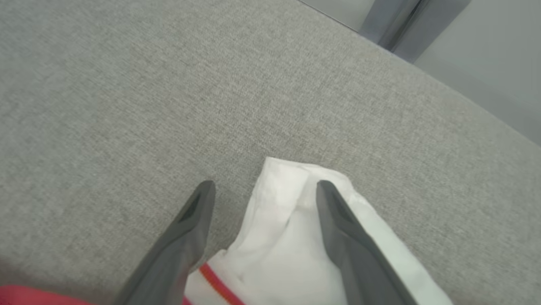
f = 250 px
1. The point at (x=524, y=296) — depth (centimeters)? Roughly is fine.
It's 10 centimeters away.
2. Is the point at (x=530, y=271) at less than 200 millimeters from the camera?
yes
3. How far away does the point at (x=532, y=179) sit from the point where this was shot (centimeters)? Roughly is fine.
The depth is 12 centimeters.
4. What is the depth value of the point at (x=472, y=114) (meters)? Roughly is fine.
Somewhere near 0.12 meters.
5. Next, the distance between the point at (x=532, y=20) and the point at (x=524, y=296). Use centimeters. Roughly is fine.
Roughly 36 centimeters in a straight line.
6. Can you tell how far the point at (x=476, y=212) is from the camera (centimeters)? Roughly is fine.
11 centimeters from the camera.
